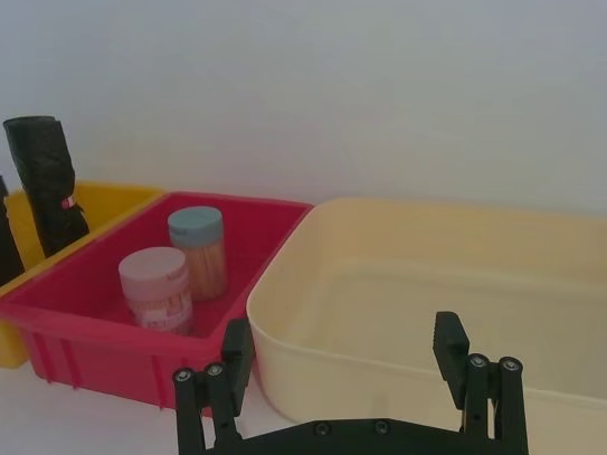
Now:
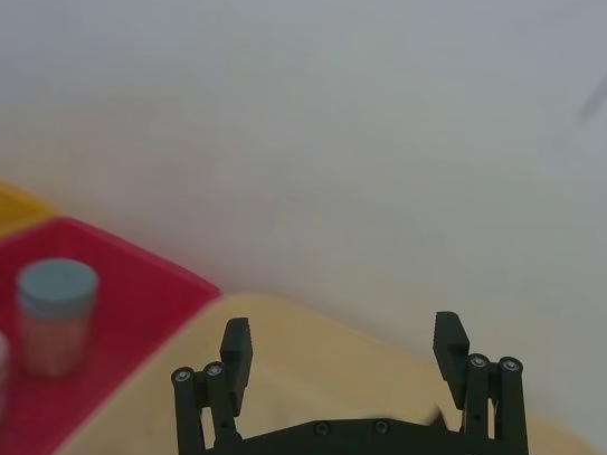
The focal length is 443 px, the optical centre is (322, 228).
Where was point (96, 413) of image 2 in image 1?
[263, 273]
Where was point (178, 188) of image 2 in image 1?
[253, 145]
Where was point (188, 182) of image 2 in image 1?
[260, 137]
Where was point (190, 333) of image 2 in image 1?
[304, 232]
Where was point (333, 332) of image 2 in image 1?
[415, 210]
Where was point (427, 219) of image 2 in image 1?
[463, 93]
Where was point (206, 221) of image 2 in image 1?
[283, 165]
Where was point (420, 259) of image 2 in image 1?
[468, 130]
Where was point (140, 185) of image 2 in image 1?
[221, 154]
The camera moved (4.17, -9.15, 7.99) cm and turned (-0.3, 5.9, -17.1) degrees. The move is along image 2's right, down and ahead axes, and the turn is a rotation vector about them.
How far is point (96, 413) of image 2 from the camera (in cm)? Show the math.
Match in image 1: (263, 273)
Lens distortion: small
Without the rotation = (263, 273) rotated by (0.3, -5.9, 17.1) degrees = (206, 245)
Parallax in y = 245 - 413 = -168 px
Pixels from centre = 245 - 228 = 17 px
Depth = (focal length * move down - pixels from centre * move ahead) / parallax = (443 * (-9.15) - 17 * 7.99) / (-168) = (-4053.45 - 135.83) / (-168) = -4189.28 / (-168) = 24.9 cm
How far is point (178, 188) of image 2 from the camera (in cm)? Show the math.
Match in image 1: (253, 145)
Lens distortion: small
Without the rotation = (253, 145) rotated by (0.3, -5.9, 17.1) degrees = (235, 117)
Parallax in y = 117 - 188 = -71 px
Pixels from centre = 117 - 228 = -111 px
Depth = (focal length * move down - pixels from centre * move ahead) / parallax = (443 * (-9.15) - (-111) * 7.99) / (-71) = (-4053.45 - (-886.89)) / (-71) = -3166.56 / (-71) = 44.6 cm
